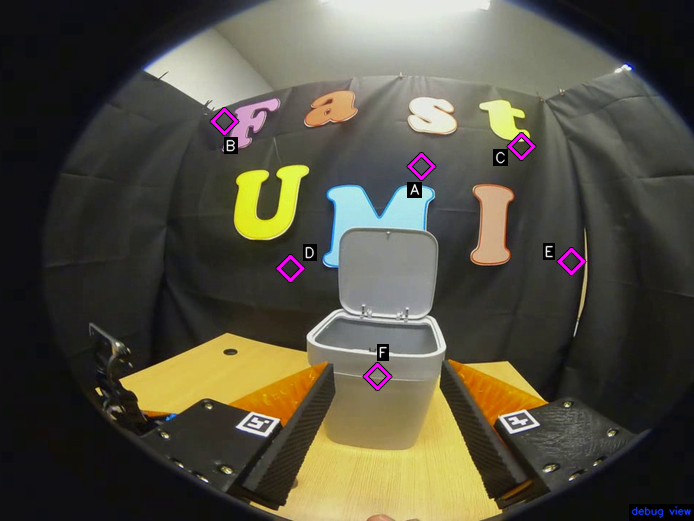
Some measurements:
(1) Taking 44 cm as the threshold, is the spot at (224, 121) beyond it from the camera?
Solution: yes
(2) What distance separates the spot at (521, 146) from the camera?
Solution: 58.2 cm
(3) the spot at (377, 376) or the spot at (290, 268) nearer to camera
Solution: the spot at (377, 376)
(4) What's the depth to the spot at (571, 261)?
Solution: 50.9 cm
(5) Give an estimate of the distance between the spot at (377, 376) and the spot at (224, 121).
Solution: 127.9 cm
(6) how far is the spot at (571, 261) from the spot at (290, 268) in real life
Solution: 98.5 cm
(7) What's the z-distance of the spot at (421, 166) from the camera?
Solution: 67.5 cm
